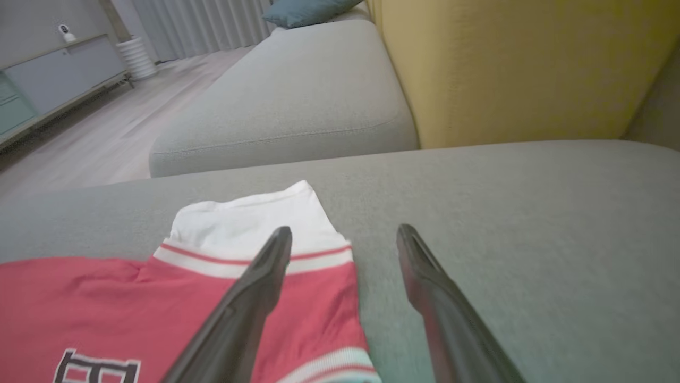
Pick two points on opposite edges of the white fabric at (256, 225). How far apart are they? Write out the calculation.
Physical size ≈ 12.7 cm
Endpoints: (174, 241), (325, 213)
Size in the image = √((325 − 174)² + (241 − 213)²) = 154 px
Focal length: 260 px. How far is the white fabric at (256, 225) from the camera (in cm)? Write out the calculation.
Distance = focal length × physical size ÷ size in the image = 260 × 12.7 ÷ 154 = 21.4 cm
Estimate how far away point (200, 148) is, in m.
0.51
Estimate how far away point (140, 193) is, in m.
0.33
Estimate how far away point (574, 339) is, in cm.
14.1
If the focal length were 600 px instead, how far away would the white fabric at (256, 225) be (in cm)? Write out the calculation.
Distance = focal length × physical size ÷ size in the image = 600 × 12.7 ÷ 154 = 49.5 cm
